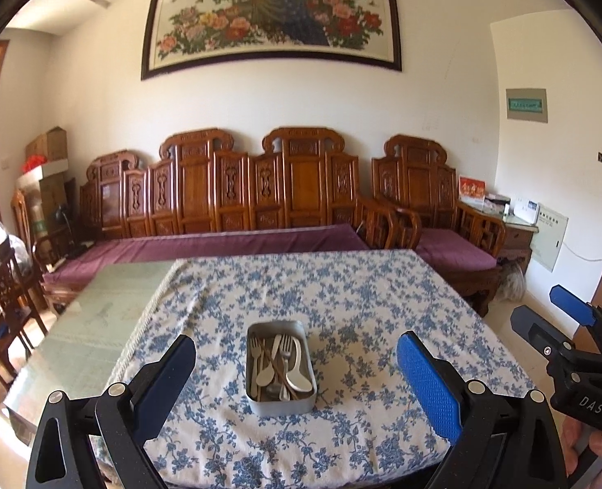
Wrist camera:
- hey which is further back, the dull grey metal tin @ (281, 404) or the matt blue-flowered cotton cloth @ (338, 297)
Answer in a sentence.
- Of the dull grey metal tin @ (281, 404) and the matt blue-flowered cotton cloth @ (338, 297), the one sitting further away is the matt blue-flowered cotton cloth.
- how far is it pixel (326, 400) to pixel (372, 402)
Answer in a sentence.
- The distance from pixel (326, 400) to pixel (372, 402) is 89 mm.
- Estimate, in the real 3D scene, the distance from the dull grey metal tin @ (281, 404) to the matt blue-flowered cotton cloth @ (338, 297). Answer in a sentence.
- The actual distance between the dull grey metal tin @ (281, 404) and the matt blue-flowered cotton cloth @ (338, 297) is close to 406 mm.
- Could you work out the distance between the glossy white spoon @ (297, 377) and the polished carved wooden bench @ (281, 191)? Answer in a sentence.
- Going straight from the glossy white spoon @ (297, 377) to the polished carved wooden bench @ (281, 191) covers 1279 mm.
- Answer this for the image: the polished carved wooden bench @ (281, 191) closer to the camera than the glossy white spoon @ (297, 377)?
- nope
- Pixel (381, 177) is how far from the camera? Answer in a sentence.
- Pixel (381, 177) appears at a camera distance of 1596 mm.
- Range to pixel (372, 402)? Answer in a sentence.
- Looking through the camera, pixel (372, 402) is about 390 mm away.
